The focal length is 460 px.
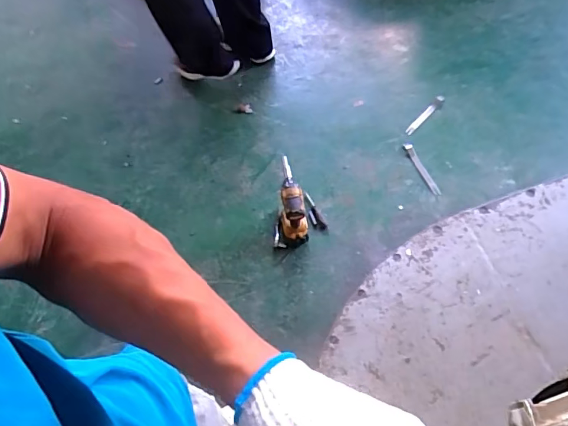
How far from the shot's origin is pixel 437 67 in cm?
181.5

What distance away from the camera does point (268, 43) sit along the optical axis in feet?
6.006

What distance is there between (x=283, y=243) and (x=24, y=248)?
117.9 centimetres

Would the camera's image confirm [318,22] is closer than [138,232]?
No

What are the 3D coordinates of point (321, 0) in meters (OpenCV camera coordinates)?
(0.159, -0.900, 1.960)

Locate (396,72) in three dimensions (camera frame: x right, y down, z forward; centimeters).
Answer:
(45.5, -56.5, 184.0)

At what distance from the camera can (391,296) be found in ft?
4.168

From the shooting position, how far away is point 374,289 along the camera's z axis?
128.6 cm

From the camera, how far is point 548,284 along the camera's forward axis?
1199 millimetres

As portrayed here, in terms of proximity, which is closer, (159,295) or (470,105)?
(159,295)

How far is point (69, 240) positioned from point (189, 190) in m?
1.348

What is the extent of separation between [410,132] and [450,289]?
26.82 inches

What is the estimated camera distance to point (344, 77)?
6.038 ft

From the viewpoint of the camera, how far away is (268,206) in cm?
159.2

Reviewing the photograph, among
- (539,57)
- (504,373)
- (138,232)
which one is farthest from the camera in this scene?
(539,57)

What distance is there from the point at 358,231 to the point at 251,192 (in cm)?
40.0

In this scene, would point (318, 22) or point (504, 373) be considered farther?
point (318, 22)

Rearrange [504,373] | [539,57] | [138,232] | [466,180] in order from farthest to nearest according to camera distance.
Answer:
[539,57] > [466,180] > [504,373] > [138,232]

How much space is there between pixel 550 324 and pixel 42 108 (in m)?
1.840

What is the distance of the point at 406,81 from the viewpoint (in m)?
1.806

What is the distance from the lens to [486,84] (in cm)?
172.8

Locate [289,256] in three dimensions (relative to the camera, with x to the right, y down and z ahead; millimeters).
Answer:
(18, 143, 1511)

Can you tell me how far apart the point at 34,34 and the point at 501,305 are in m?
1.866
